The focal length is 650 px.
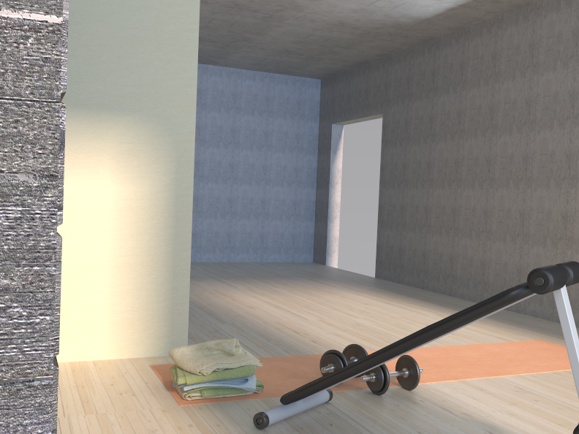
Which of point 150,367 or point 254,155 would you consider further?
point 254,155

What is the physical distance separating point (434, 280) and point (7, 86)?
664 centimetres

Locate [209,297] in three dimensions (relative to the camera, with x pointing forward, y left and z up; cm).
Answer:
(601, 74, -74)

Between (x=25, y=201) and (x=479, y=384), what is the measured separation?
314 cm

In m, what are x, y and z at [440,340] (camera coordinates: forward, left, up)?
(4.45, -1.05, -0.86)

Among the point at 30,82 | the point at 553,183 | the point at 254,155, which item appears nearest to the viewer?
the point at 30,82

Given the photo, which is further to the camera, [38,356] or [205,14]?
[205,14]

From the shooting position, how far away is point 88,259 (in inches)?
140

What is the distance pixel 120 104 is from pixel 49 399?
124 inches

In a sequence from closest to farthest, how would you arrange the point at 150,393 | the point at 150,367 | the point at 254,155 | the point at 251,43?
1. the point at 150,393
2. the point at 150,367
3. the point at 251,43
4. the point at 254,155

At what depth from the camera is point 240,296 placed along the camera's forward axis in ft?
20.1

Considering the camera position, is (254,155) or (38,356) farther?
(254,155)

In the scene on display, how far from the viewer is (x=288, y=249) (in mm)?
9699

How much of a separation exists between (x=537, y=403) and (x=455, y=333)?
1650 mm

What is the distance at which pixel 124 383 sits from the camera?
316 centimetres

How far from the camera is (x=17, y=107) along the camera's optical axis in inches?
24.0

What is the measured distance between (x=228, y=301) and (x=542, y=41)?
11.7ft

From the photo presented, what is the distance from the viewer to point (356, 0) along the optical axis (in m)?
5.90

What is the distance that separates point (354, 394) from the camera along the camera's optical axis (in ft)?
10.2

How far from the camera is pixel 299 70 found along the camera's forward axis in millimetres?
9207

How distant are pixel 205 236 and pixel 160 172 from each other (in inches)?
219

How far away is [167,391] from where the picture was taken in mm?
3063

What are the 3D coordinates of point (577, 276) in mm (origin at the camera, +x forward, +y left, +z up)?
(2191, -992, -205)
